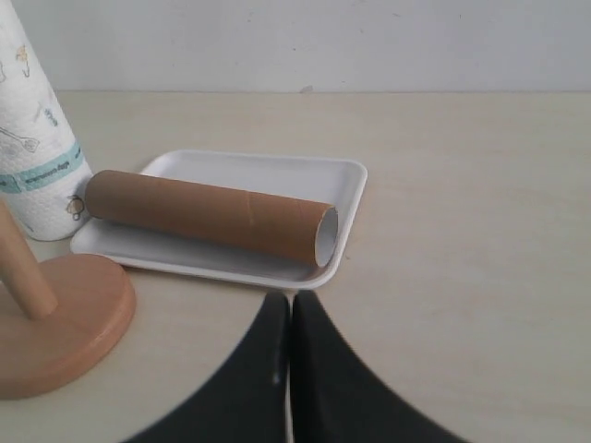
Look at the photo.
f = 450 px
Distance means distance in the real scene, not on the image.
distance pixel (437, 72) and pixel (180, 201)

41.6 cm

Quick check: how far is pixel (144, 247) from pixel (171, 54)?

42.1 cm

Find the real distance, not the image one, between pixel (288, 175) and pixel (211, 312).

19.9 cm

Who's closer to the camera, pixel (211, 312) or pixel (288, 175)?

pixel (211, 312)

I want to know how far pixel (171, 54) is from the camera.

74.6 cm

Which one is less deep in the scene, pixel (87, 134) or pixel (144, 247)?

pixel (144, 247)

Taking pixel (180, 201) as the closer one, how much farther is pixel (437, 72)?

22.6 cm

